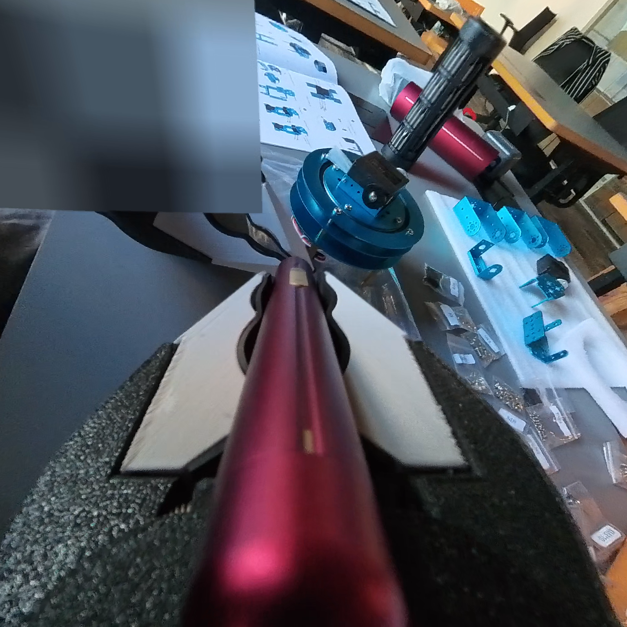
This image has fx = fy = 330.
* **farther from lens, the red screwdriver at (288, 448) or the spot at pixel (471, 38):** the spot at pixel (471, 38)
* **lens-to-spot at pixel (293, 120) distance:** 45.2 cm
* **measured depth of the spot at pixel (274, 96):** 45.9 cm
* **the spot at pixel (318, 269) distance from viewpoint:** 32.0 cm
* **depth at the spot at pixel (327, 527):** 4.4 cm
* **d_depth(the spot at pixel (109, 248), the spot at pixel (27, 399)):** 6.5 cm
